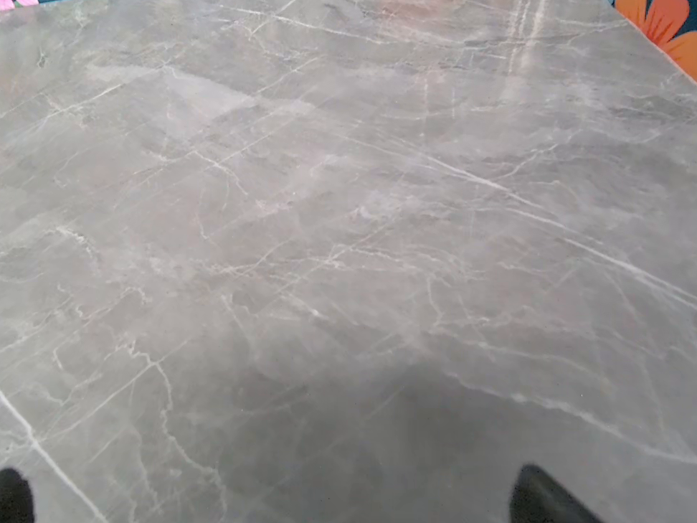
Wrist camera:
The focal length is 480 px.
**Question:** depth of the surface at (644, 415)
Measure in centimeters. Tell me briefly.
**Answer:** 18.0 centimetres, roughly.

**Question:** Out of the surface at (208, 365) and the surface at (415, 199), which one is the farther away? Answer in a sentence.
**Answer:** My answer is the surface at (415, 199).

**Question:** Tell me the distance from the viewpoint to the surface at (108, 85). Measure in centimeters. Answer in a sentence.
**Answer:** Its depth is about 27.5 centimetres.

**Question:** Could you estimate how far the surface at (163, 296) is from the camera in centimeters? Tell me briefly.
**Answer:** Estimated at 19.7 centimetres.

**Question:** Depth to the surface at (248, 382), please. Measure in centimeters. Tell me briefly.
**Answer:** About 18.0 centimetres from the camera.

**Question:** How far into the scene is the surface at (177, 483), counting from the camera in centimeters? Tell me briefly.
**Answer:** Around 16.1 centimetres.

